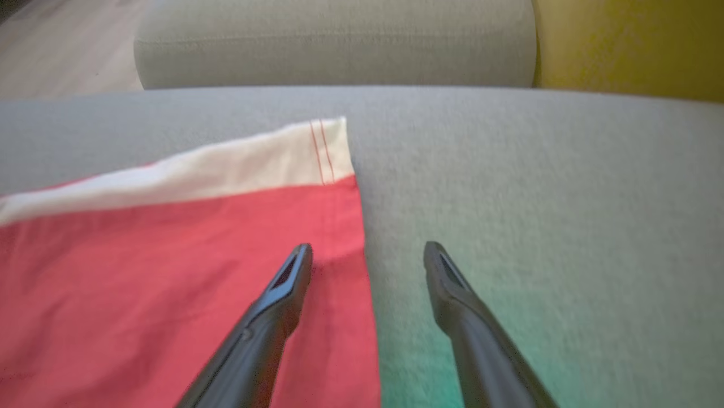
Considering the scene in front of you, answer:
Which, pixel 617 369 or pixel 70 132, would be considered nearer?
pixel 617 369

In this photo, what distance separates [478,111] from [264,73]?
312mm

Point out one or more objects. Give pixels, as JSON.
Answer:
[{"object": "white band", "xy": [198, 169]}]

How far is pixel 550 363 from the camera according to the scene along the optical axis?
0.298 feet

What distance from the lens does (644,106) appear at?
5.56 inches

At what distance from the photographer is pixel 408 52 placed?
12.49 inches

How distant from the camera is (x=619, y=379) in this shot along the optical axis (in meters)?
0.085

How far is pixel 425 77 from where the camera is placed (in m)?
0.328

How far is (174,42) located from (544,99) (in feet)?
1.437

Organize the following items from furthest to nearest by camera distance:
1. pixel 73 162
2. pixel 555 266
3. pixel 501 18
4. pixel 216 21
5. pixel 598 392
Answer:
1. pixel 216 21
2. pixel 501 18
3. pixel 73 162
4. pixel 555 266
5. pixel 598 392

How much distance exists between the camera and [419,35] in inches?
12.09

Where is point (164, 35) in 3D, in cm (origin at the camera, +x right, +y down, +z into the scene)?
(-25.7, -24.9, 35.1)

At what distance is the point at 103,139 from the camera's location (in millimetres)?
207

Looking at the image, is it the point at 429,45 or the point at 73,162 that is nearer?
the point at 73,162

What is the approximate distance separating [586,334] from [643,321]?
21mm

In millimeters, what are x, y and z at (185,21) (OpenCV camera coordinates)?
(-232, -269, 354)

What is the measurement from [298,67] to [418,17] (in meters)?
0.152

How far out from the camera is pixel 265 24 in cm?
33.2
